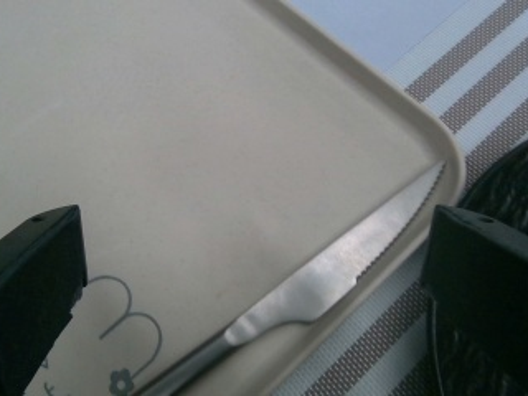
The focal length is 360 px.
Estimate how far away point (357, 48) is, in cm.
20.0
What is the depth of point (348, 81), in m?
0.190
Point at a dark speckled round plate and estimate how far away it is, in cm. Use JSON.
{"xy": [518, 193], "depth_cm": 14.9}
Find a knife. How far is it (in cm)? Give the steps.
Pixel: (302, 297)
Opposite edges: (289, 277), (318, 315)
Span in the image = √((318 - 289)² + (315 - 277)²) = 48 px
Physical span ≈ 2.0 cm
Depth = focal length × physical span / span in the image = 360 × 2.0 / 48 = 15.0 cm
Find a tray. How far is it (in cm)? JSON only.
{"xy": [179, 114], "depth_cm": 19.3}
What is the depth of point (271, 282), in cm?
16.2
